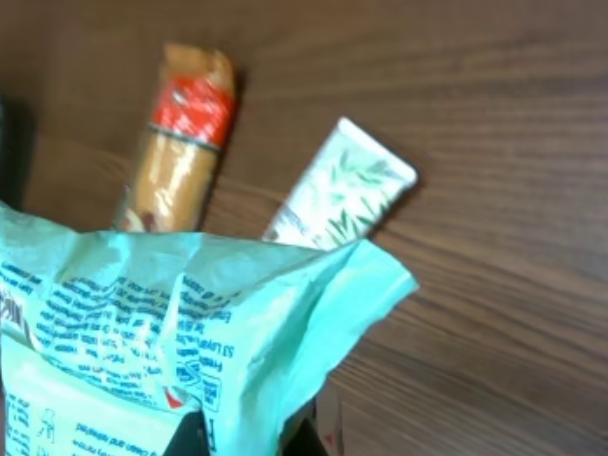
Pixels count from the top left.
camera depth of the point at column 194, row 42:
18.9 inches
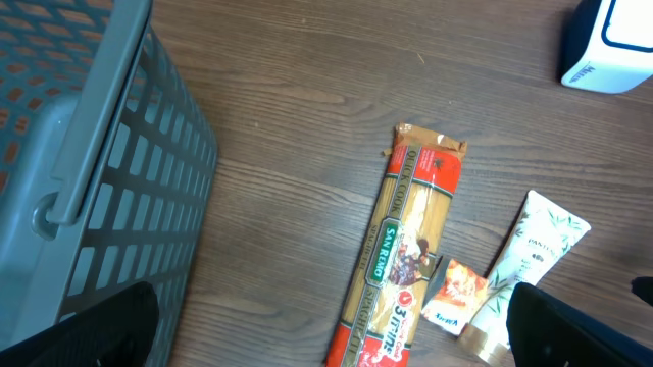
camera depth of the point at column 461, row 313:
14.5 inches
